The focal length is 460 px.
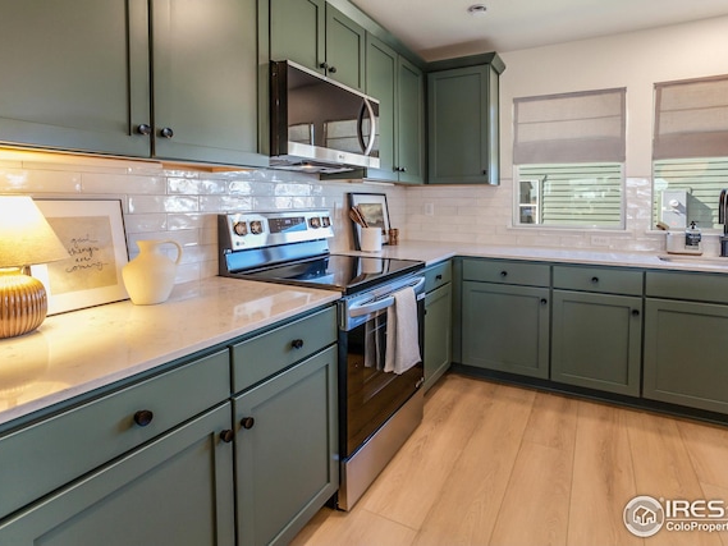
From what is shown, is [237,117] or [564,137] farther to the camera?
[564,137]

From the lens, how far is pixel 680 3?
2.59 meters

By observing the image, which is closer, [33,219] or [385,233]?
[33,219]

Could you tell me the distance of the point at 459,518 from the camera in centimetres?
179

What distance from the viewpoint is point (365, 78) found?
2.58 m

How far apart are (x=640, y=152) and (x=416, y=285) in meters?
1.91

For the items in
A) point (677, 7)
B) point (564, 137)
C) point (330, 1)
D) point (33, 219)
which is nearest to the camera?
point (33, 219)

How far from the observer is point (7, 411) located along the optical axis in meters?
0.79

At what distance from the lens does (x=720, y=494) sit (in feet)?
6.23

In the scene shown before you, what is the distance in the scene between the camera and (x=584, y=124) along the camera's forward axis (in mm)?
3205

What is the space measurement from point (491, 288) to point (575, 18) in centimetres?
173

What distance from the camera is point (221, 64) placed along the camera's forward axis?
165cm

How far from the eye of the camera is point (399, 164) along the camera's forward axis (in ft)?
10.0

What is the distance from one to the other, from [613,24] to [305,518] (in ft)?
10.8

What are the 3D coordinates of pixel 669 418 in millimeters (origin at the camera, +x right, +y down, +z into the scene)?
(1727, 824, 2575)

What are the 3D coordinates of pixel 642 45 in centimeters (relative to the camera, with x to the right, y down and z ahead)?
(182, -149, 298)

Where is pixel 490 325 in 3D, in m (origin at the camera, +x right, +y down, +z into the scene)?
(0.84, 0.35, 3.03)

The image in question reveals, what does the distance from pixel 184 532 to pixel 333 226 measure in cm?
197

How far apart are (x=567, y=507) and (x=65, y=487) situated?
1764 millimetres

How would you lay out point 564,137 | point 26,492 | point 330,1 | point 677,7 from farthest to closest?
point 564,137, point 677,7, point 330,1, point 26,492

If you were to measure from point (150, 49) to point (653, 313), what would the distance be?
106 inches

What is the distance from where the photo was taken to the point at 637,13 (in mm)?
2725

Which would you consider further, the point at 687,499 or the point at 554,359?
the point at 554,359
